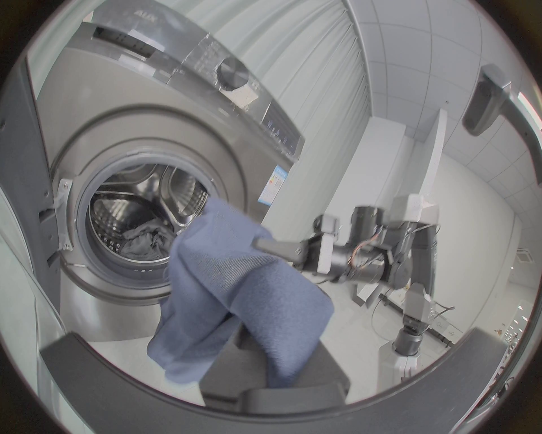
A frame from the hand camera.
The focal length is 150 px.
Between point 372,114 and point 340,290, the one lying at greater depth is point 372,114.
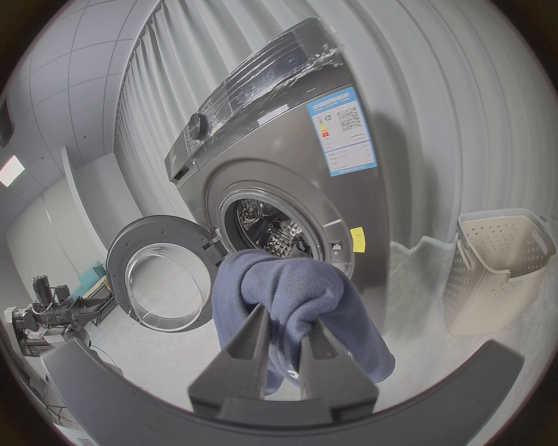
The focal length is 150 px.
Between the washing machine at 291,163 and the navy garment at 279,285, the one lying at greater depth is the washing machine.
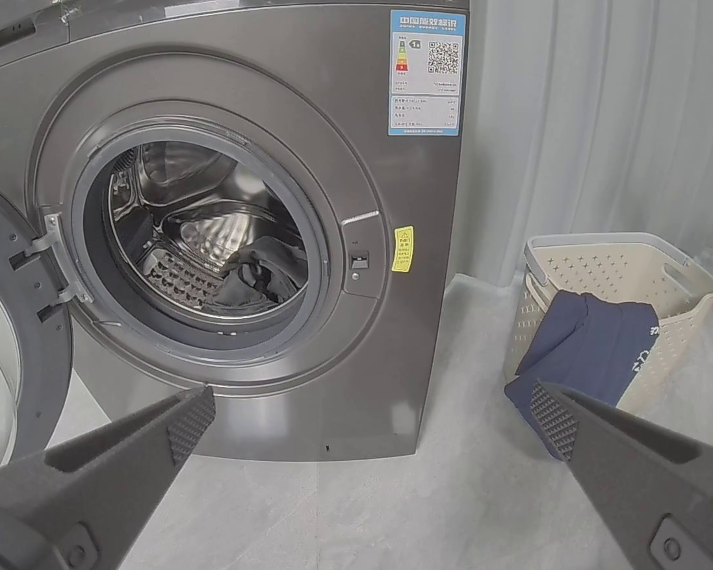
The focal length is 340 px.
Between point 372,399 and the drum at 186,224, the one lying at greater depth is the drum at 186,224.
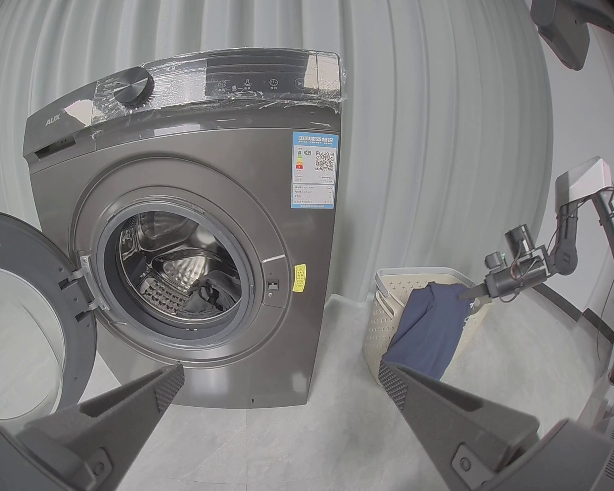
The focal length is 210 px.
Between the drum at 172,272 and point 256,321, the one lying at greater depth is the drum at 172,272.
